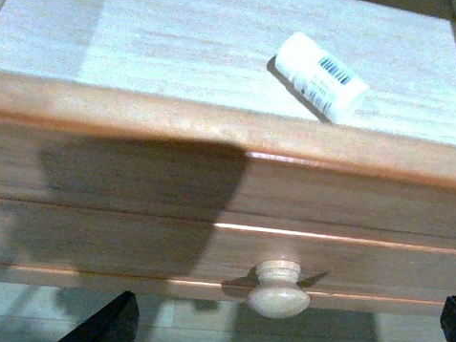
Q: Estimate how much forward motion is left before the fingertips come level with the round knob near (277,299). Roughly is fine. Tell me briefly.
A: Approx. 19 millimetres.
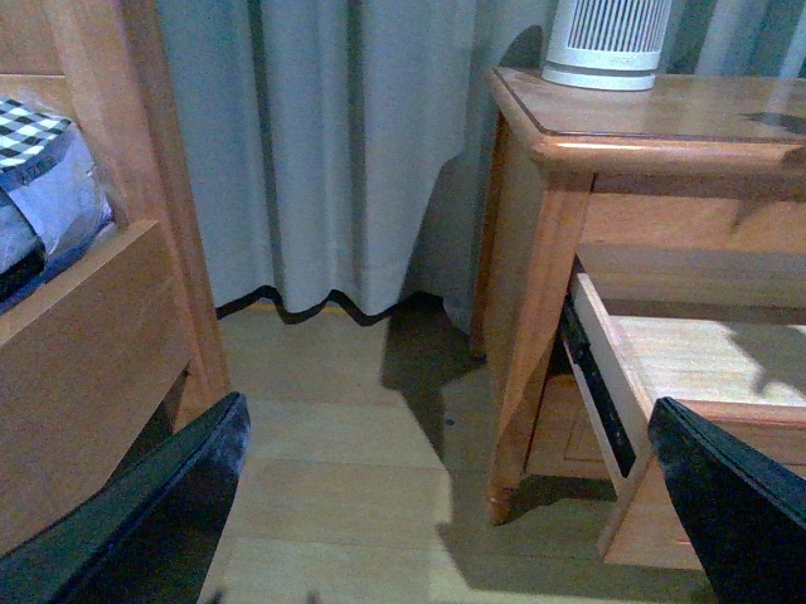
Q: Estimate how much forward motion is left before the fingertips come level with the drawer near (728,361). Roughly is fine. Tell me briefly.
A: Approx. 262 millimetres.
